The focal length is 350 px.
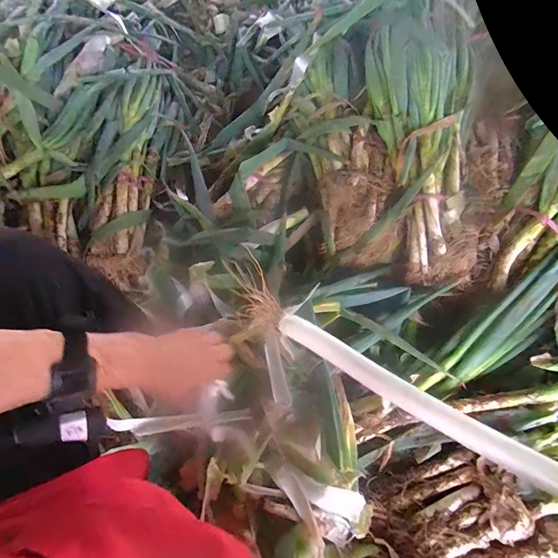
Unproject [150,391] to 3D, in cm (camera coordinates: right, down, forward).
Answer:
(-14.7, 12.8, 39.7)

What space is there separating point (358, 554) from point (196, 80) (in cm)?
146.9

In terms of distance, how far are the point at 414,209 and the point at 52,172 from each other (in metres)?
0.910

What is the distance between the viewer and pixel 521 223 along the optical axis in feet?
2.703

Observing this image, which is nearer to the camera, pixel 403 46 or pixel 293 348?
pixel 293 348

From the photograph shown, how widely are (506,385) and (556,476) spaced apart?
1.793 ft

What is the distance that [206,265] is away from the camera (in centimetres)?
75.9

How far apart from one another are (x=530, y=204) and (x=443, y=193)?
7.68 inches

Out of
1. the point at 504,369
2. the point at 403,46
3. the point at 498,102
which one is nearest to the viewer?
the point at 504,369

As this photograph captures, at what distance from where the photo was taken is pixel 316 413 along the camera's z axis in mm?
643

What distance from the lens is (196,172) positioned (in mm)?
1038

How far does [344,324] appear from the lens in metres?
0.795

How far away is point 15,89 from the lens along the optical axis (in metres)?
0.893

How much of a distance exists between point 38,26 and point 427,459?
1.415 m

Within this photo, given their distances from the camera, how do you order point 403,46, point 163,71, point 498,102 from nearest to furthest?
point 403,46, point 498,102, point 163,71

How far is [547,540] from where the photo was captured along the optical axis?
0.621 m

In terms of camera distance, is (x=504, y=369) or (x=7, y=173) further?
(x=7, y=173)

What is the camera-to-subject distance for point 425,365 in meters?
0.749

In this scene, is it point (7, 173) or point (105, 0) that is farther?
point (105, 0)

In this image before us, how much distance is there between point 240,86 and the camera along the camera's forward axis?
1.290 metres

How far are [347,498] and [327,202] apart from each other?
0.652 metres

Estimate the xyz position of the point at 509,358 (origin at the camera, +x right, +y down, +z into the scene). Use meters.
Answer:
(0.493, 0.171, 0.745)

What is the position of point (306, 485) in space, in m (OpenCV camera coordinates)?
(0.046, 0.341, 0.574)
